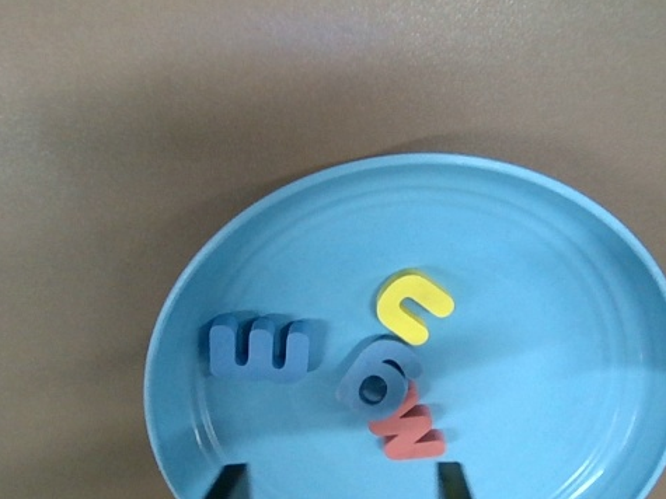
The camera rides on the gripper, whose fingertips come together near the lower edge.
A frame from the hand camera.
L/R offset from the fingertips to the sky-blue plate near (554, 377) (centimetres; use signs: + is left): -8.1
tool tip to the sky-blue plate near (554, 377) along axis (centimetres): 5.3
